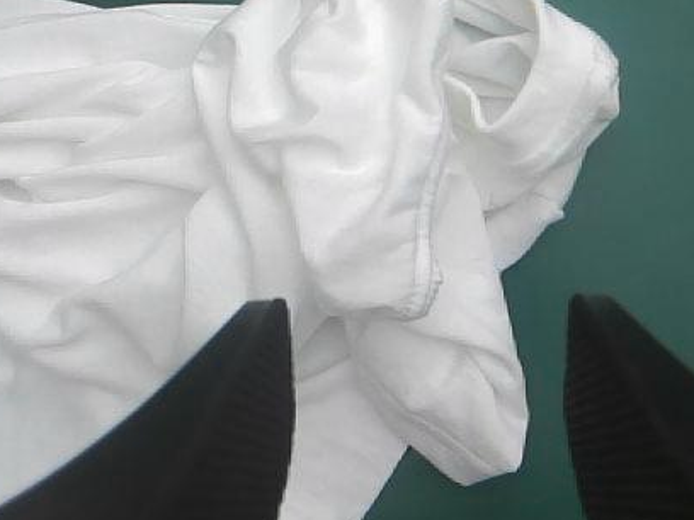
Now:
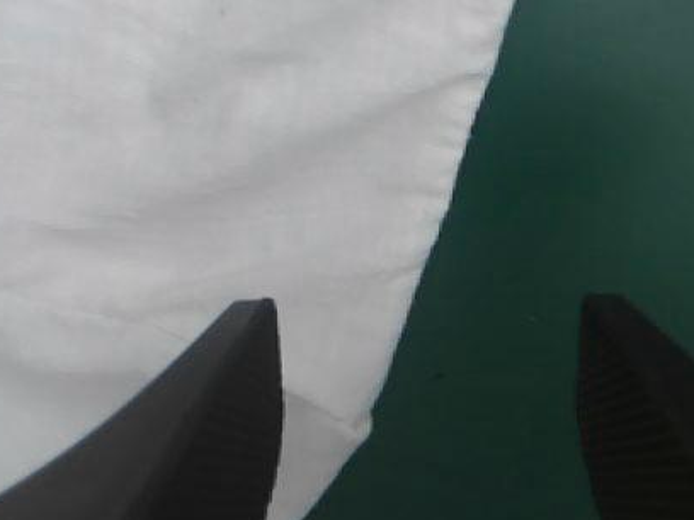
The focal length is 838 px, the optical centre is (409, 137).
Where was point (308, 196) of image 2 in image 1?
hidden
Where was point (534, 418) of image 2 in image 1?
out of view
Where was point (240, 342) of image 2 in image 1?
on the gripper
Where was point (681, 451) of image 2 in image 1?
on the gripper
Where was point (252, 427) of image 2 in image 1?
on the gripper
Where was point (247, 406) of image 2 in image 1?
on the gripper
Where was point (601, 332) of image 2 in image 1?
on the gripper
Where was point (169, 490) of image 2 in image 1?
on the gripper
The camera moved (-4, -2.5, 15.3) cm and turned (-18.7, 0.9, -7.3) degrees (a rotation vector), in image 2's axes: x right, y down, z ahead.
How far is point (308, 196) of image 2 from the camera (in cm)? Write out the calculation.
In image 1: hidden, so can't triangulate
Depth ≈ 18.8 cm
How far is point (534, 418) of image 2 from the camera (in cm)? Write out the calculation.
In image 1: out of view, so can't triangulate
Depth ≈ 19.7 cm
